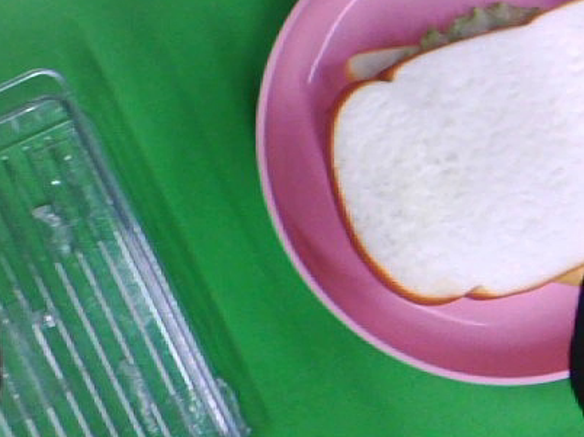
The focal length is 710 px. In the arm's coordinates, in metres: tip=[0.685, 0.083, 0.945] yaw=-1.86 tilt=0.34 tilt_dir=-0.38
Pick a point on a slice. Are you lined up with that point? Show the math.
Slice: pixel (499, 140)
Going straight down, the gripper lands at: (261, 199)
Gap right in the image ≈ 0.101 m
Gap up in the image ≈ 0.027 m
Image right, in the arm's axes = (cos(yaw), sin(yaw)) = (cos(-1.86), sin(-1.86)) = (-0.285, -0.958)
Image up, in the arm's axes = (-sin(yaw), cos(yaw)) = (0.958, -0.285)
Move = gap right × image right + gap up × image up = 0.101 × (-0.285, -0.958) + 0.027 × (0.958, -0.285) = (-0.003, -0.104) m
New position = tip + move = (0.685, 0.083) + (-0.003, -0.104) = (0.682, -0.021) m
Length of the move = √((-0.003)² + (-0.104)²) = 0.104 m
Lined up (within 0.02 m)? 0.104 ≥ 0.02, so no
